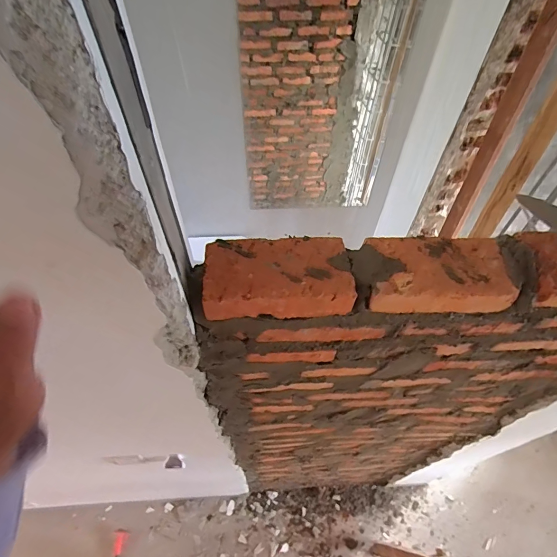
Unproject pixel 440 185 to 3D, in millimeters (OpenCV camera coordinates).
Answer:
(612, -352, 1398)

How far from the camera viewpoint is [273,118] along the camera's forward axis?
260.4cm

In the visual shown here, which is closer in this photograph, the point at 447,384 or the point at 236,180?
the point at 447,384

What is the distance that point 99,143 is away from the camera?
0.244 metres

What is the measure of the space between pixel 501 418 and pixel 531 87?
0.874 m

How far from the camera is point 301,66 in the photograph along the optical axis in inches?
90.06

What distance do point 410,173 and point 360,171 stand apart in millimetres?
920

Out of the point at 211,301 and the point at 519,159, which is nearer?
the point at 211,301

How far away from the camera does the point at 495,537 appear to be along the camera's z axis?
1.845m

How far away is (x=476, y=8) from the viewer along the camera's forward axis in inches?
48.52

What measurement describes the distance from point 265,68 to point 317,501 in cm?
248.5

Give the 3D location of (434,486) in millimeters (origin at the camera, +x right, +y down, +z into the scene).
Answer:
(808, 1076, 1912)

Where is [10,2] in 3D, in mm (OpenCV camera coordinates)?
(-131, -134, 180)

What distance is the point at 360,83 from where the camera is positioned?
92.76 inches

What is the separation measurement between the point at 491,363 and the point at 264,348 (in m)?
0.416

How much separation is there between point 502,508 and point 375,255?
83.31 inches

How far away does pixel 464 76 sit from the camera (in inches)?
57.60

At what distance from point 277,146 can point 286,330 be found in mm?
2479

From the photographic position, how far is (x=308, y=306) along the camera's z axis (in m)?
0.467

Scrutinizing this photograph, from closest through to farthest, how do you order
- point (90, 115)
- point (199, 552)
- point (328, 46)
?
point (90, 115), point (199, 552), point (328, 46)

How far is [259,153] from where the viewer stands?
2769mm

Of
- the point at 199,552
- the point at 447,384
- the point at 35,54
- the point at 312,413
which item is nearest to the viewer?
the point at 35,54

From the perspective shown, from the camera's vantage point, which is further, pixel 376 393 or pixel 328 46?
pixel 328 46
